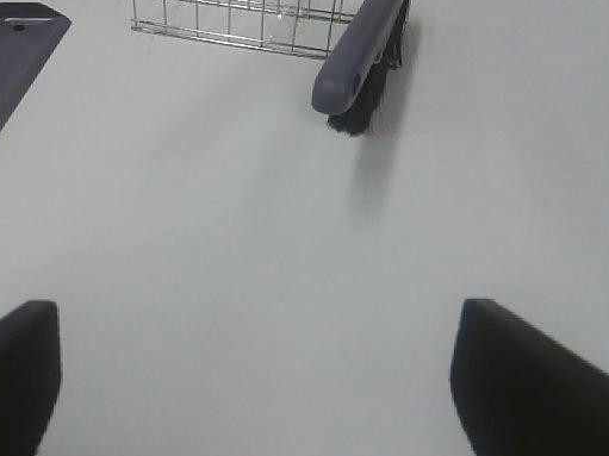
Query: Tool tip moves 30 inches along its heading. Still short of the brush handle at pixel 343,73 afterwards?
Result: No.
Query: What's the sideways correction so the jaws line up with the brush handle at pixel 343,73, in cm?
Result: 6.6 right
